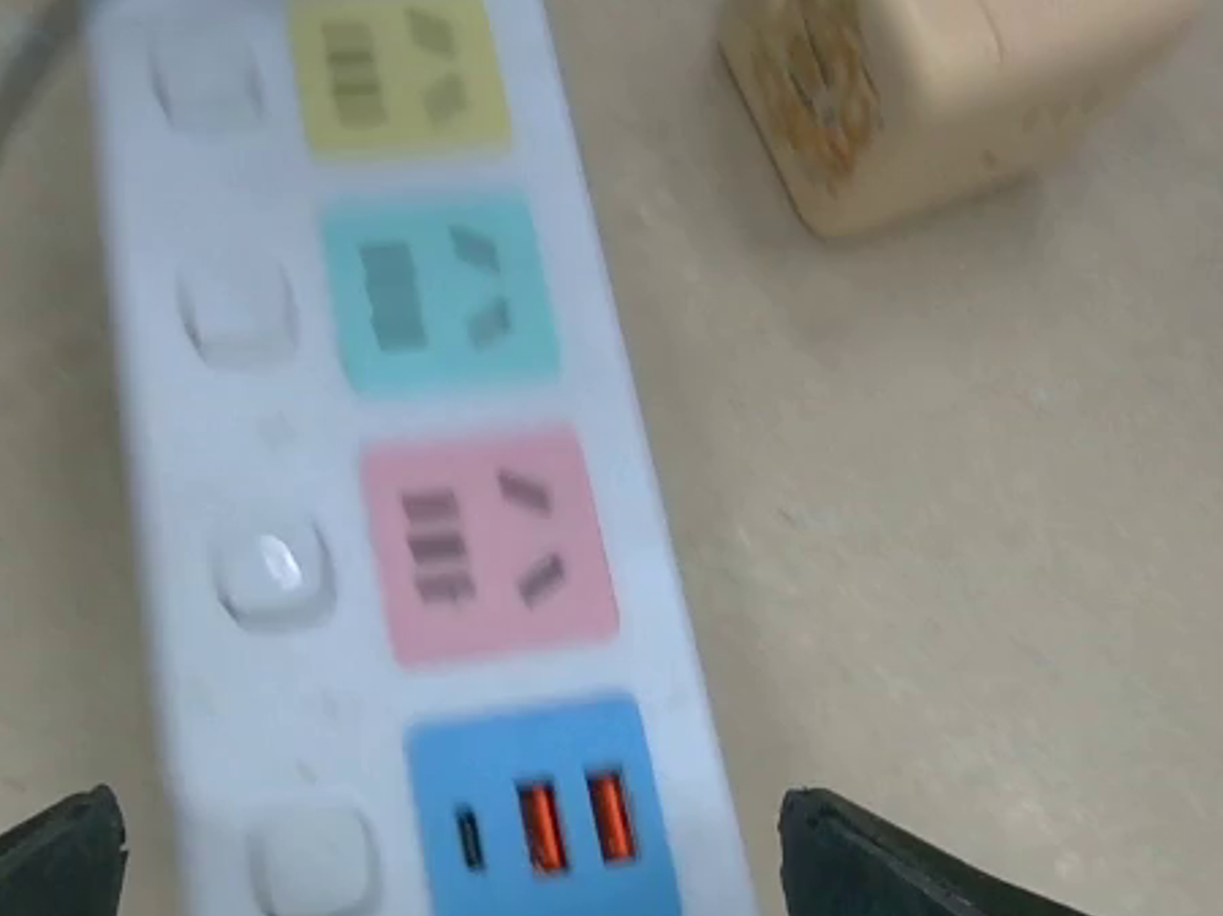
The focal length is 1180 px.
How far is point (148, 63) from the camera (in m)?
0.183
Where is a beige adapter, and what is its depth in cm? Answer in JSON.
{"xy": [938, 53], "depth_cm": 19.0}
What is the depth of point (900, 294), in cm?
24.4
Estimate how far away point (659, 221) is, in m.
0.243
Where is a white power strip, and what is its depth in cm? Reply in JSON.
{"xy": [474, 898], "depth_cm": 15.9}
